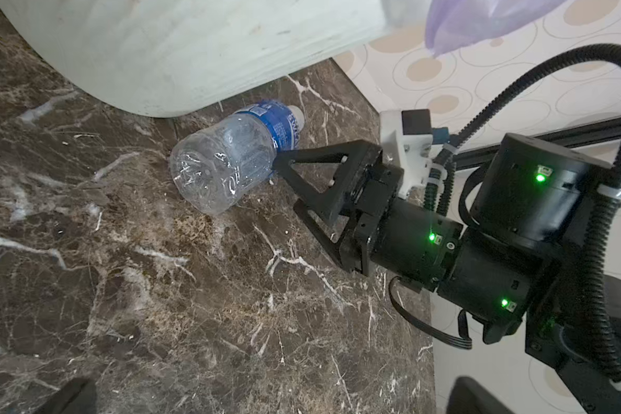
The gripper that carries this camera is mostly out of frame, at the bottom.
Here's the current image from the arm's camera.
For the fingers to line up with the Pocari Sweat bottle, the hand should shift 0.034 m left.
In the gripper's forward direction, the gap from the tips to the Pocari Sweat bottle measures 0.185 m.
